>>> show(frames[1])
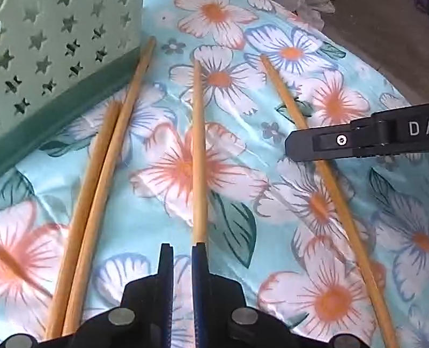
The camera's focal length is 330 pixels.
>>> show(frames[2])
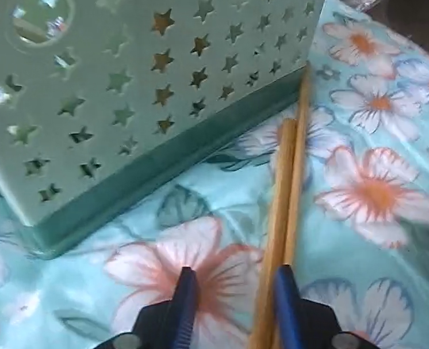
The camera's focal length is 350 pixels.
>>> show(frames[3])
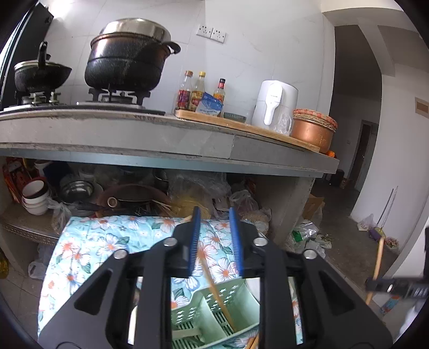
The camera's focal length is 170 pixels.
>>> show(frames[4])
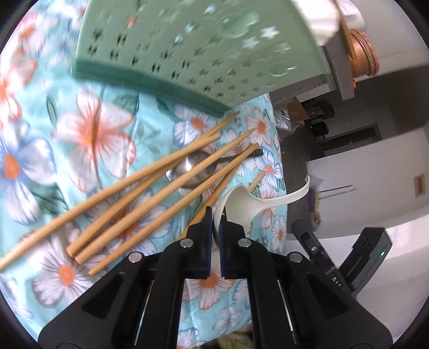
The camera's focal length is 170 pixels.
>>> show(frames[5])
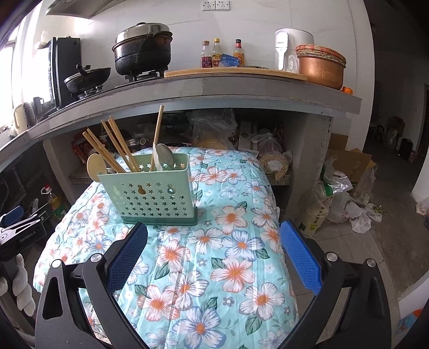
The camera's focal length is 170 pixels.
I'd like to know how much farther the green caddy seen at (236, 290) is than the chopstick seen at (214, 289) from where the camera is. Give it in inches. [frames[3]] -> Around 1.1 inches, I think.
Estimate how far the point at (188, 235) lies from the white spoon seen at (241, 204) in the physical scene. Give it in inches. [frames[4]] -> Straight line: 2.7 inches.
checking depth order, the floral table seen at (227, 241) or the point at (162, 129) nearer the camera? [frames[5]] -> The floral table seen at (227, 241) is closest.
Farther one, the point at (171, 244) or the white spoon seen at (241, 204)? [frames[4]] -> The white spoon seen at (241, 204) is further away.
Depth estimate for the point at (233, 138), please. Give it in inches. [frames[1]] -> The camera is 7.7 inches from the point at (233, 138).
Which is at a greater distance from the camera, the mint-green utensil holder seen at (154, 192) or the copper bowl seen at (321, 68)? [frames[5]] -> The copper bowl is further away.
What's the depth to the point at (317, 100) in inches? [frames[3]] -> Looks like 47.8 inches.
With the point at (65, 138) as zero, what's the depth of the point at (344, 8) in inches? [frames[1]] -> 49.9 inches more distance.
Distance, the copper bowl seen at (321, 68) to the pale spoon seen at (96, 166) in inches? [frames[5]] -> I get 28.8 inches.
